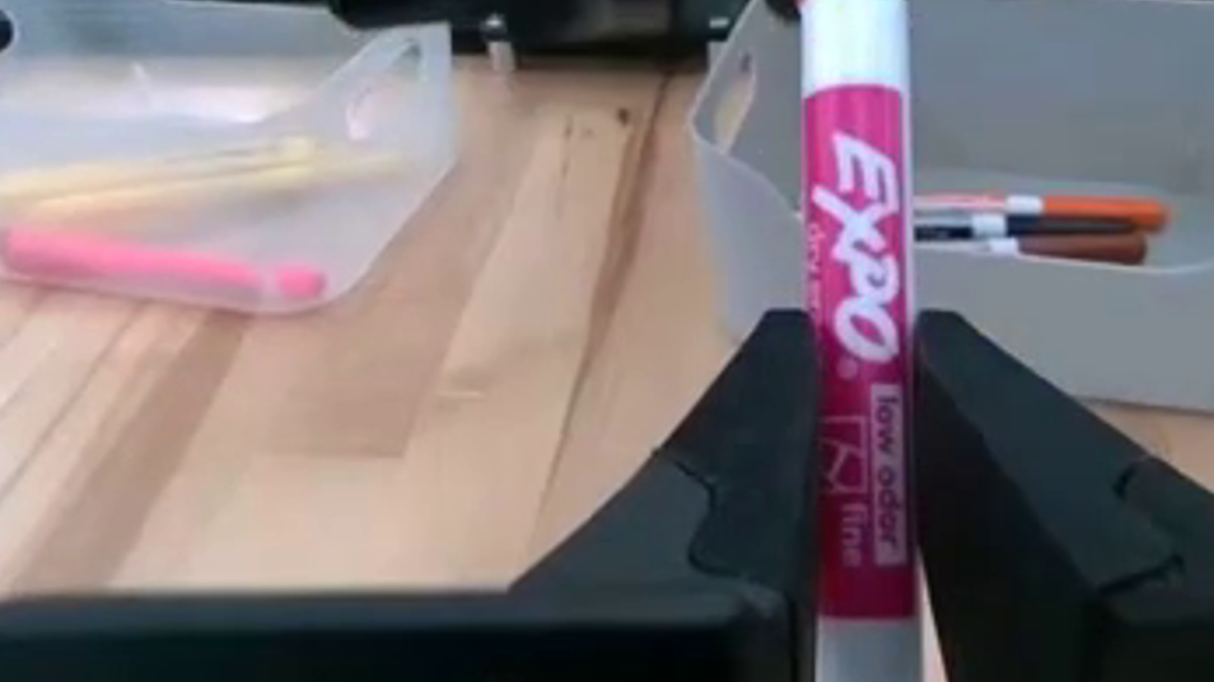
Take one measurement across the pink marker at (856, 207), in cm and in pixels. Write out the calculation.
True size ≈ 1.0 cm
Endpoints: (801, 209), (910, 207)
Size in pixels = √((910 − 801)² + (209 − 207)²) = 109 px
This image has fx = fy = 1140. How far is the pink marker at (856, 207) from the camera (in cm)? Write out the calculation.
Depth = focal length × true size ÷ size in pixels = 1140 × 1.0 ÷ 109 = 10.5 cm
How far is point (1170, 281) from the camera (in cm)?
32.8
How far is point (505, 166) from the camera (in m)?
0.477
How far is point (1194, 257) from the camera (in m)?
0.409
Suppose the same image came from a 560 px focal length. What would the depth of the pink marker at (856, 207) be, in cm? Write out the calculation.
Depth = focal length × true size ÷ size in pixels = 560 × 1.0 ÷ 109 = 5.1 cm
